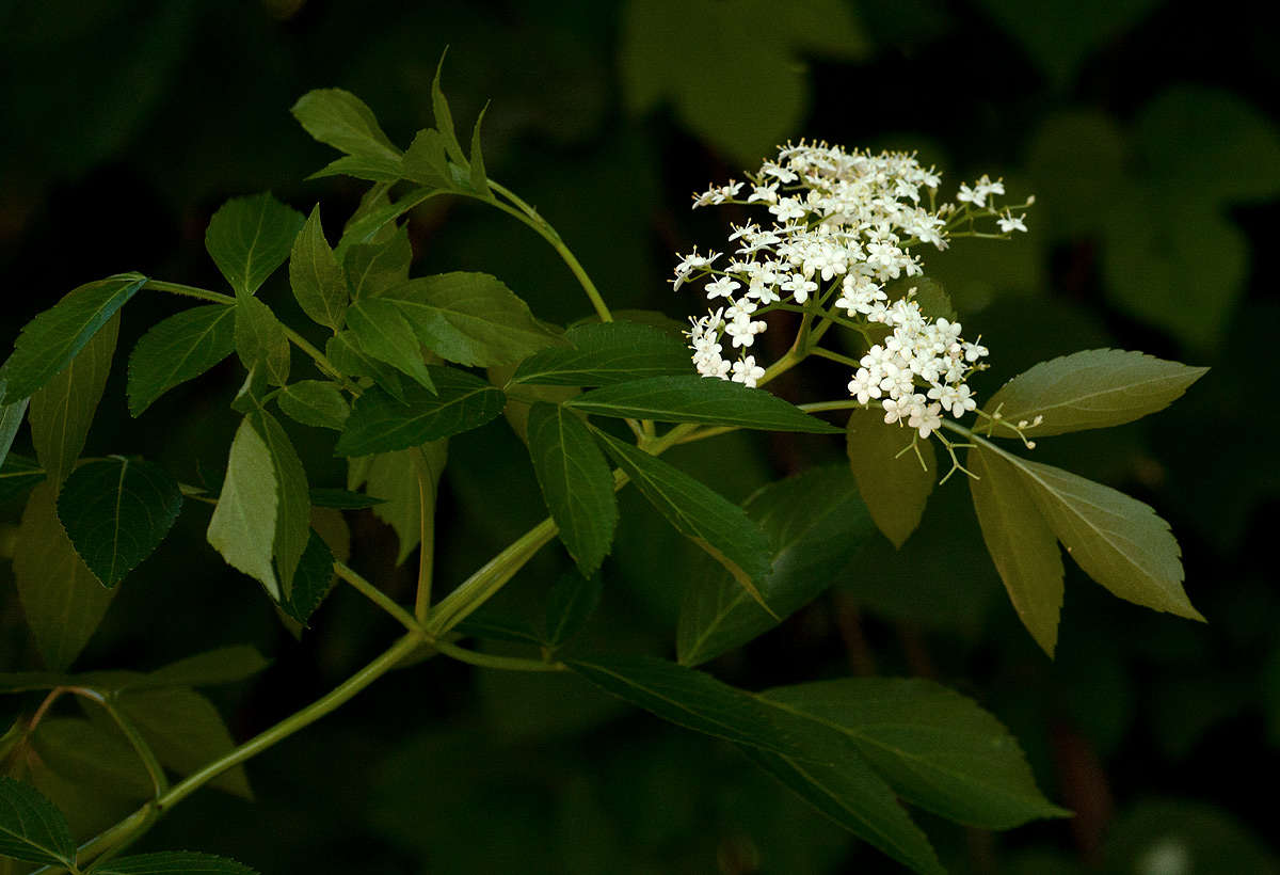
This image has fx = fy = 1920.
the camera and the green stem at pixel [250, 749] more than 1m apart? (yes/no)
No
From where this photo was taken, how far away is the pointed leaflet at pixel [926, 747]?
0.650m
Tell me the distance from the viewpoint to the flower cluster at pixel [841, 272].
0.525m
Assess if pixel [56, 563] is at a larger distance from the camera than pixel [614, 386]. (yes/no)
Yes
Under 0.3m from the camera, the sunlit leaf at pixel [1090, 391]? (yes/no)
No
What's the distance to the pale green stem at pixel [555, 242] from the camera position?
0.581m
